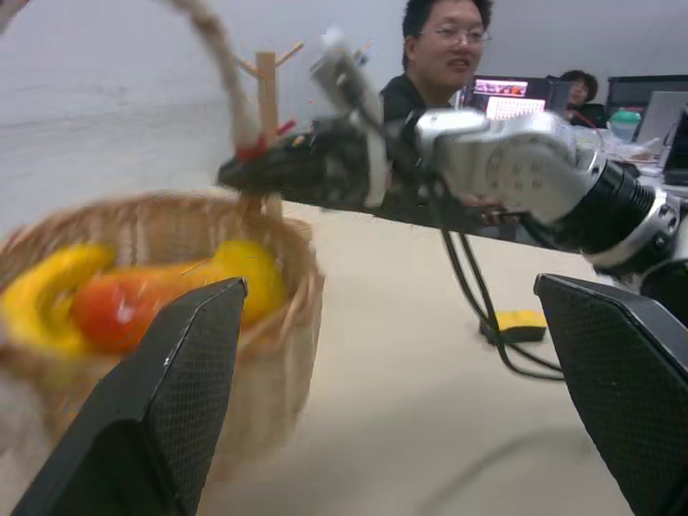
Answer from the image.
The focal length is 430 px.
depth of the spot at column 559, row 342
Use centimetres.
9.5 cm
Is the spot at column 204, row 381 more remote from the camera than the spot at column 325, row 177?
Nope
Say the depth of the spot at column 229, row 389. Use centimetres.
9.0 cm
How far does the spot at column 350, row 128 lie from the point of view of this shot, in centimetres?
25.7 cm
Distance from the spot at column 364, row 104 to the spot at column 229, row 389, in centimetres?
20.8 cm
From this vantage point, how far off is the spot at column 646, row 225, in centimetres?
26.2 cm
